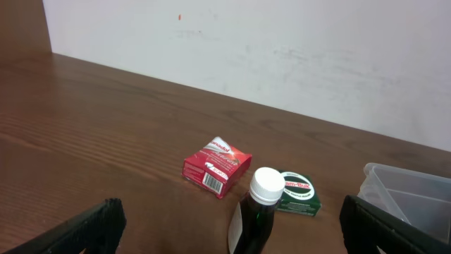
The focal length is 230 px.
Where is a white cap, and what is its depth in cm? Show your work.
Position in the image: (268, 180)
Edges: (260, 202), (274, 169)
Apparent span = √((274 − 260)² + (202 − 169)²) = 36 px
True span ≈ 3.4 cm
Distance = focal length × true span / apparent span = 230 × 3.4 / 36 = 21.7 cm
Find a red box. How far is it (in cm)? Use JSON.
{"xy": [215, 166], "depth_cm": 31.8}
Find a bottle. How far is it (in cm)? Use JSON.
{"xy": [251, 223], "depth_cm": 21.7}
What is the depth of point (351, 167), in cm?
45.5
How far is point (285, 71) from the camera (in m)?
0.569
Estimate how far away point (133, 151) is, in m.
0.365
